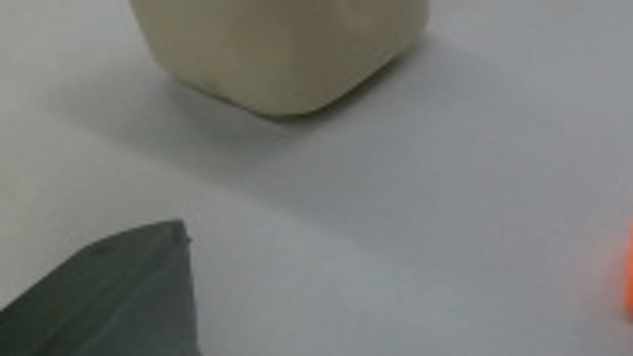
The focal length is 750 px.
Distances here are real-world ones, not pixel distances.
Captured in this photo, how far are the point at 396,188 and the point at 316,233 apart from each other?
27mm

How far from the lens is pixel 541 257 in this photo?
0.607 ft

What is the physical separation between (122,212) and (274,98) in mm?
55

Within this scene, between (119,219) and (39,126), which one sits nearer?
(119,219)

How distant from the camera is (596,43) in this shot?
0.256 meters

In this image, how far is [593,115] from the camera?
0.224 metres

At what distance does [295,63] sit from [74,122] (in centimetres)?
8.7

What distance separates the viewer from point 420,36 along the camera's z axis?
279 mm

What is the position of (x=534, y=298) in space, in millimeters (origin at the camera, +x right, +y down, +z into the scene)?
(53, 29, 175)

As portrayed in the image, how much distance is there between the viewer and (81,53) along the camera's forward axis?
0.308 meters

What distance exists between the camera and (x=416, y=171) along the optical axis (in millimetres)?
219

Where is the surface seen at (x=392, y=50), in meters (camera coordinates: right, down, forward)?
(0.026, -0.043, 0.253)

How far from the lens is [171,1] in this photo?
0.779 feet

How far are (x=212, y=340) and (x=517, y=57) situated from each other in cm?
14.4

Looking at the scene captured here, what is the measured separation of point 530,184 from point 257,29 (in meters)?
0.089

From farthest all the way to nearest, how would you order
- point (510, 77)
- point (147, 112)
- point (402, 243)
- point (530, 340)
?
1. point (147, 112)
2. point (510, 77)
3. point (402, 243)
4. point (530, 340)

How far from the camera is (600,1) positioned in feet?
0.912

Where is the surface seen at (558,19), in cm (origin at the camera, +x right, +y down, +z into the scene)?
(9.1, -6.0, 27.2)

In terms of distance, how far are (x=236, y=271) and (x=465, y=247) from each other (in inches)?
2.35

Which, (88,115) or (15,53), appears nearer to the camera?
(88,115)

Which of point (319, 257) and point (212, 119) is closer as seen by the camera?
point (319, 257)

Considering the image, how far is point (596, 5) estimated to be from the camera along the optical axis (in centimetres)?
27.5

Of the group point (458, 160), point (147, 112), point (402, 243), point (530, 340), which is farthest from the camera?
point (147, 112)
